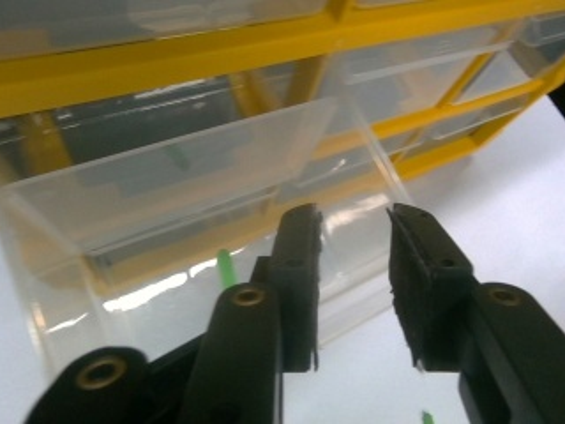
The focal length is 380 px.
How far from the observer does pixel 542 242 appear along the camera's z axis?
0.38 m

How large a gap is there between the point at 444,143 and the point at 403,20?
256 millimetres

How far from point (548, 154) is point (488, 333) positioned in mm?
475

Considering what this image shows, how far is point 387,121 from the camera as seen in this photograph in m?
0.25

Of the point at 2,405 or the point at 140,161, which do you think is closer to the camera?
the point at 140,161

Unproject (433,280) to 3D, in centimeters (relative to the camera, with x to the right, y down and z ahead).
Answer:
(2.9, 1.3, 7.2)

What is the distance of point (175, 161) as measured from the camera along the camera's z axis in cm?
14.2

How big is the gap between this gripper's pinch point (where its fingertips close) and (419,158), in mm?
281

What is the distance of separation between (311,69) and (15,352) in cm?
26.3

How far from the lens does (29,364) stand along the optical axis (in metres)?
0.27

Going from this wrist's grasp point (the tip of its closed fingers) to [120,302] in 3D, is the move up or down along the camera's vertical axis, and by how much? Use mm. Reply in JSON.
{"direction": "down", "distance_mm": 59}

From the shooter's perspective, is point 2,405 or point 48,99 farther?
point 2,405

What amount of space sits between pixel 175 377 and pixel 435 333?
51 millimetres

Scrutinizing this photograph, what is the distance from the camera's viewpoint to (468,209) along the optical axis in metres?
0.38

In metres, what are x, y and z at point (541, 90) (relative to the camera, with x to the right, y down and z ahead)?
(0.219, -0.103, 0.303)

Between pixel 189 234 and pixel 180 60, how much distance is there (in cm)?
18.3

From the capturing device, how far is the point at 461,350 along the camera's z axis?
0.07 meters

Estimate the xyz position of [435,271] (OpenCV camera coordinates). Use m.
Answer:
(0.030, 0.011, 0.072)

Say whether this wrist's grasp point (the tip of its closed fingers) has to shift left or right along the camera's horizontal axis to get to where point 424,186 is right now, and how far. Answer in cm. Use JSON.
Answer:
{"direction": "right", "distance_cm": 12.5}

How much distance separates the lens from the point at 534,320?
0.06m

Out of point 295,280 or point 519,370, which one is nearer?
point 519,370

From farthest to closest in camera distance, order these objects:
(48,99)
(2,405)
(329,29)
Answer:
(2,405), (329,29), (48,99)

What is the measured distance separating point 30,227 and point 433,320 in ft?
0.40

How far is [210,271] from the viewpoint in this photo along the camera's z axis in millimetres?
310

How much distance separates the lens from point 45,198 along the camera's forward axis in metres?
0.13

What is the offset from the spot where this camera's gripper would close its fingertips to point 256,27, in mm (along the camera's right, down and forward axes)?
(-29, -68, 14)

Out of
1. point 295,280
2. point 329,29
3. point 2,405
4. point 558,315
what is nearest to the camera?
point 295,280
